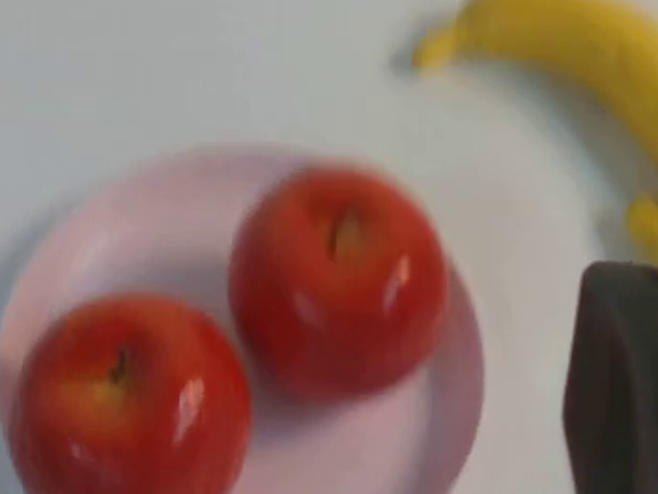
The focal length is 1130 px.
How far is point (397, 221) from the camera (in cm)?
38.9
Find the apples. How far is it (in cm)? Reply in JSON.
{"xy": [337, 281], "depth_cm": 37.5}
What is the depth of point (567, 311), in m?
0.455
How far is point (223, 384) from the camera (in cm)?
36.2
